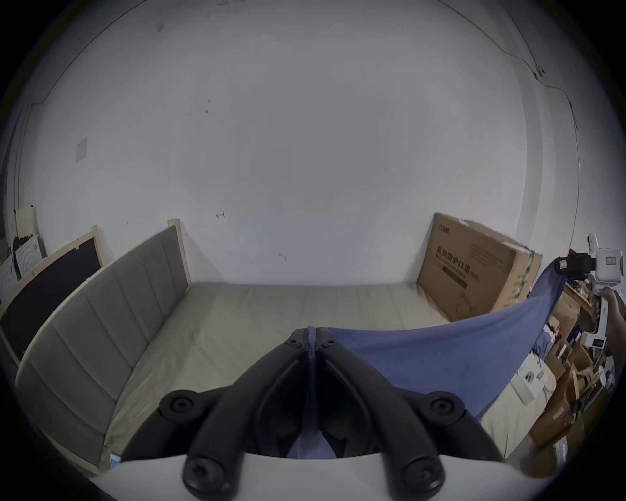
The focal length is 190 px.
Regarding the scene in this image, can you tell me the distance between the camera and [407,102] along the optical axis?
0.712m

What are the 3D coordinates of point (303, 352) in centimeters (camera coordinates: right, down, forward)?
(-0.5, 5.1, 8.5)

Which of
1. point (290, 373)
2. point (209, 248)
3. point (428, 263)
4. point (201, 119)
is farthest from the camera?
point (428, 263)

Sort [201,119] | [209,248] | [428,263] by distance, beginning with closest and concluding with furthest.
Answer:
[201,119] → [209,248] → [428,263]

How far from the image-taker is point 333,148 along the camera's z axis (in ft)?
2.631

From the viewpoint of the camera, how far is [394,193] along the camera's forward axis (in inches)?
36.26

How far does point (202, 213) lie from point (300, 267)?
613 mm

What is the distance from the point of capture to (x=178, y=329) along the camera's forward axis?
2.018ft

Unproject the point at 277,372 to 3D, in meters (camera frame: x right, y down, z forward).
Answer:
(-0.015, 0.051, 0.066)

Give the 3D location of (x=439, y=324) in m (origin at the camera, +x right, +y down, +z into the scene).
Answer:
(0.651, 0.379, 0.763)

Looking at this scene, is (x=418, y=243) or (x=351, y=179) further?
(x=418, y=243)

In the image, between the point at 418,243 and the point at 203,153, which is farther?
the point at 418,243

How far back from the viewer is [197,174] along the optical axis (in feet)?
2.514

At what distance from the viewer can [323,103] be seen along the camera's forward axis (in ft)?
2.312

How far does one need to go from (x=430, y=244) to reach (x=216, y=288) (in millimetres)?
1334

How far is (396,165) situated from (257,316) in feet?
3.388

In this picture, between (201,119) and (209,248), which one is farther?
(209,248)

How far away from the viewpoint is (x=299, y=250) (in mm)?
990

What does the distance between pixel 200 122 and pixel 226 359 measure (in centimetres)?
106.2

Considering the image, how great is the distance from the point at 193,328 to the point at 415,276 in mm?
1334

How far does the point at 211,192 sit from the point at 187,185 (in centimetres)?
15.2

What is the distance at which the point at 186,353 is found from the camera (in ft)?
1.702

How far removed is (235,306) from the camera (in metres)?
0.824
